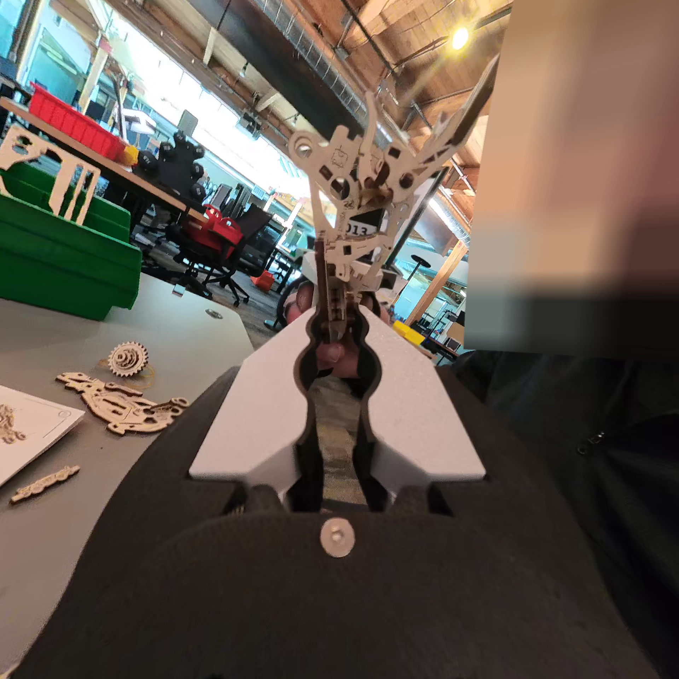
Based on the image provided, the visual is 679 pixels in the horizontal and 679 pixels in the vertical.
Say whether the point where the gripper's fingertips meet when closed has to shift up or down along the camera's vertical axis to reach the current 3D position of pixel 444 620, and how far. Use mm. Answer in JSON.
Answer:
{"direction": "down", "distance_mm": 55}

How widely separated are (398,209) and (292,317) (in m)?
0.119

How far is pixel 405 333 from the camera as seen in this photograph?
2.800 metres

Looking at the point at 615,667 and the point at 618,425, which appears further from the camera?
the point at 618,425

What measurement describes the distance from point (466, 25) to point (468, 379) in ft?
12.445

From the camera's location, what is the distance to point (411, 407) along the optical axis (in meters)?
0.079

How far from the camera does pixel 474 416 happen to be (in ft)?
0.251

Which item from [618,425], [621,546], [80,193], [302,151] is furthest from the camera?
[80,193]

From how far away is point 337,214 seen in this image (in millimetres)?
128

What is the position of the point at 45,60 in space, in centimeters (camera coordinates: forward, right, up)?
(447.8, -461.7, 438.4)

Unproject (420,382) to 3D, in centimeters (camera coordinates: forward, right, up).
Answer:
(8.7, 2.5, -1.3)

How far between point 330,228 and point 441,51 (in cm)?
426.8

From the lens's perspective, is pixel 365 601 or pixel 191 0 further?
pixel 191 0

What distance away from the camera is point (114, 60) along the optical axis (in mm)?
4821

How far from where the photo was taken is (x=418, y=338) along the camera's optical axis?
112.78 inches

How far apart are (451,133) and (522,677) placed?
0.140 meters

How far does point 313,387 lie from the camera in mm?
2392

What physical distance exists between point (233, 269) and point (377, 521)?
2695 mm

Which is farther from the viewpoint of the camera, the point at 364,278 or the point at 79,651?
the point at 364,278

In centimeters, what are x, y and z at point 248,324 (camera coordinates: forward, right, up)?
(286.4, -91.5, 14.8)

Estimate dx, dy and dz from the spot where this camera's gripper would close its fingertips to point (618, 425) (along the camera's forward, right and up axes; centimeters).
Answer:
(8.5, 23.2, -8.7)

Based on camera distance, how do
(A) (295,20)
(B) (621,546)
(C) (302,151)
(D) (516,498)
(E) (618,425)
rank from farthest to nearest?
(A) (295,20) > (E) (618,425) > (B) (621,546) > (C) (302,151) > (D) (516,498)

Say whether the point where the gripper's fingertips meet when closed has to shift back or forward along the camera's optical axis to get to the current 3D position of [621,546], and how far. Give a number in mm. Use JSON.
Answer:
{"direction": "forward", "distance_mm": 51}

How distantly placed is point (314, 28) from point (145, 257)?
289.0 cm

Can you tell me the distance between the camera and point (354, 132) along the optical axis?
3.869 m

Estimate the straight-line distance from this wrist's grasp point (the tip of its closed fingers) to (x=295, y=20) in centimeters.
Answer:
404.1

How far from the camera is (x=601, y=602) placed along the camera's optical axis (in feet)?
0.148
